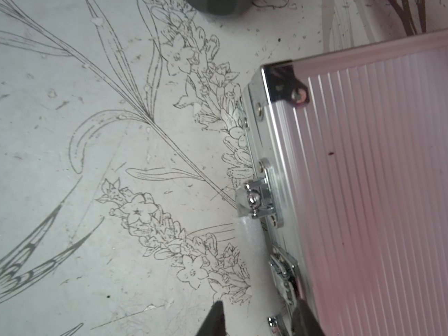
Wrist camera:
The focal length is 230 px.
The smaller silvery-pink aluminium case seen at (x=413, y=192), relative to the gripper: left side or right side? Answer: right
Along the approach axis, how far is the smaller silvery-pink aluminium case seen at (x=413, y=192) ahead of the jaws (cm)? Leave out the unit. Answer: 4.7
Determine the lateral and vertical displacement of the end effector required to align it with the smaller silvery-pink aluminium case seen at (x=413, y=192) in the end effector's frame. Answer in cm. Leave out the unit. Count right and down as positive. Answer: 8.1, -2.9
